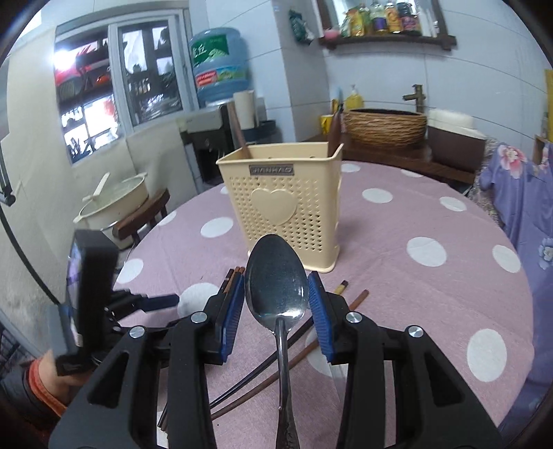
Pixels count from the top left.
| camera proximity the point at (413, 137) vs the point at (354, 284) | The point at (354, 284) |
| camera proximity the point at (444, 191) vs the point at (265, 365) | The point at (265, 365) |
| camera proximity the point at (271, 297) vs the point at (246, 322) | The point at (271, 297) |
